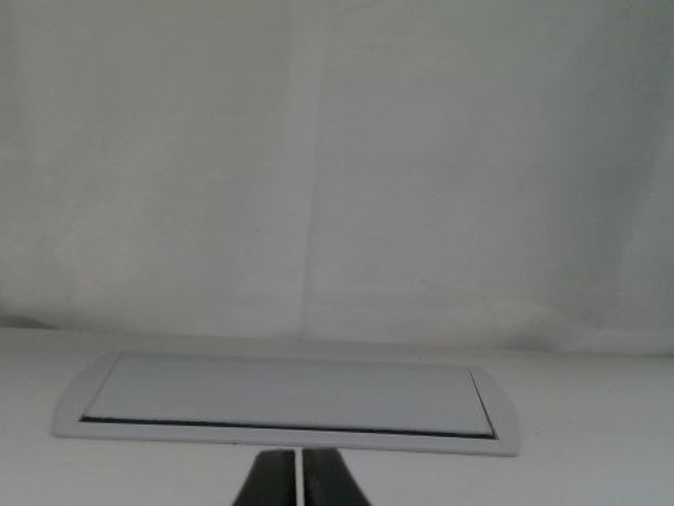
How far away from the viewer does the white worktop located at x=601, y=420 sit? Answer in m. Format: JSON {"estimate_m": 0.494}
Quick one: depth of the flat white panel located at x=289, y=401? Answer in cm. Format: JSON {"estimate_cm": 49.1}
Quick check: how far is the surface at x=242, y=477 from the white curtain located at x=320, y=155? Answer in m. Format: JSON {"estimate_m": 0.255}
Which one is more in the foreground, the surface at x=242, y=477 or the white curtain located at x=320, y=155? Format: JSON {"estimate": "surface at x=242, y=477"}
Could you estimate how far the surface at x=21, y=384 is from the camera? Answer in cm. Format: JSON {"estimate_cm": 49.7}
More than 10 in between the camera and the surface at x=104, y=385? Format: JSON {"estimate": true}
